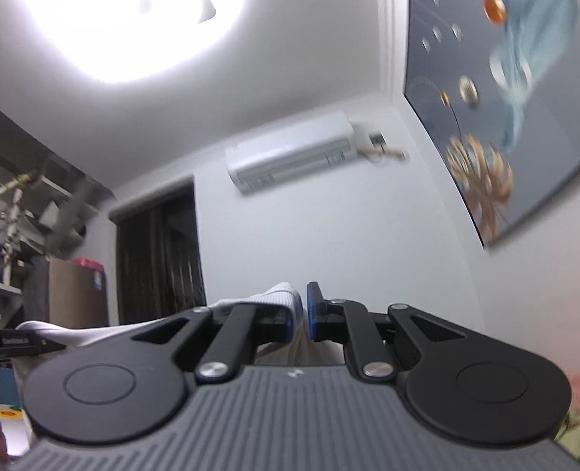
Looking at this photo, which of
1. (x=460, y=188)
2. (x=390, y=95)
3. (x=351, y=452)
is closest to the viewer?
(x=351, y=452)

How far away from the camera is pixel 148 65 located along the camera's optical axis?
1.193 metres

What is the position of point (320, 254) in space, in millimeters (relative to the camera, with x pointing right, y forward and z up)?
(173, 1607, -109)

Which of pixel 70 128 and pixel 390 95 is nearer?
pixel 70 128

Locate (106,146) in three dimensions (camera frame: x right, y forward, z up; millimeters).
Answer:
(-1325, 1631, 623)

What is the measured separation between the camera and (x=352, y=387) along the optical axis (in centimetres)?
5.2

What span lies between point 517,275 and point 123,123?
90.51 inches

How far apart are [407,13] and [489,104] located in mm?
670

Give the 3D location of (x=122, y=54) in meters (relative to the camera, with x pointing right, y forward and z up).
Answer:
(-0.894, 1.051, 0.934)

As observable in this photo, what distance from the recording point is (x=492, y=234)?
978 millimetres

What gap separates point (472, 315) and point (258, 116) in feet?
6.016

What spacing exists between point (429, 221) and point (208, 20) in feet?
5.346

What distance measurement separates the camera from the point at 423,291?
1378 mm

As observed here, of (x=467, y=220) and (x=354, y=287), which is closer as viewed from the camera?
(x=467, y=220)

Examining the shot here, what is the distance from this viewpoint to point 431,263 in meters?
1.411

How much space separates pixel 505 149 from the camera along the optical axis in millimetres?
733

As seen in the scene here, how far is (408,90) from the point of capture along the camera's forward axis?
4.546ft

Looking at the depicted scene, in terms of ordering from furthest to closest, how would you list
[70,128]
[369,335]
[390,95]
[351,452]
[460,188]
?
[390,95], [70,128], [460,188], [369,335], [351,452]

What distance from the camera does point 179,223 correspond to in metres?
2.105

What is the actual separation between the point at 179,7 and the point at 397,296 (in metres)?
1.833

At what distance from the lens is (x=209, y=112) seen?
166.9cm

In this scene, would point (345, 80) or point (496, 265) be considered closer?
point (496, 265)

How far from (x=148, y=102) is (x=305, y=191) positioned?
1.154 metres
